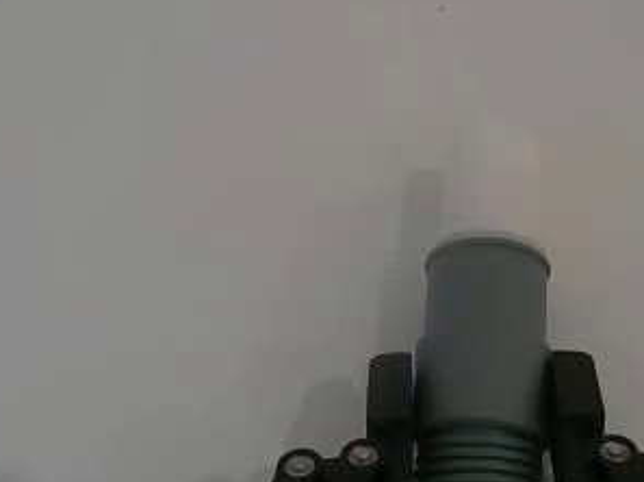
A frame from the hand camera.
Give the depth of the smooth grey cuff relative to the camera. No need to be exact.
168 mm

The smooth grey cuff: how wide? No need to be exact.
24 mm

